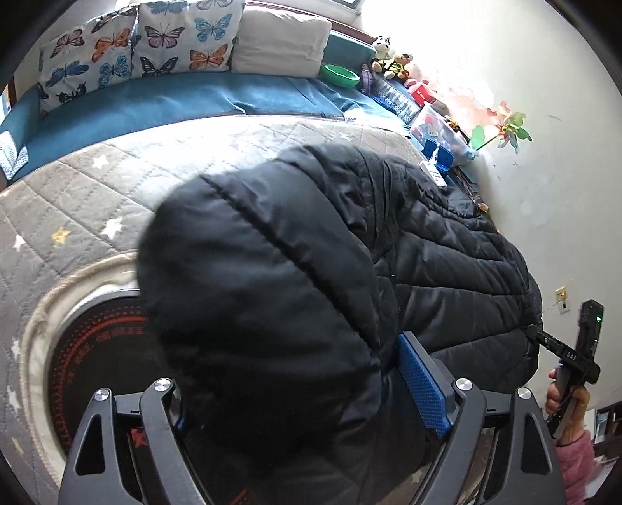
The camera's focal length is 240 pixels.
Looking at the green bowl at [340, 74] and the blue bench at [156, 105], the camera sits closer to the blue bench.
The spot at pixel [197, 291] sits 74 millimetres from the camera.
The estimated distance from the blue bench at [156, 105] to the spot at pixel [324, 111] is 896 millimetres.
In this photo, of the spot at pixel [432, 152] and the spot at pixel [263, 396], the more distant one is the spot at pixel [432, 152].
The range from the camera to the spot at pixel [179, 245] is 77 millimetres.
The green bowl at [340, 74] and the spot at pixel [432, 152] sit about 1083 millimetres from each other.
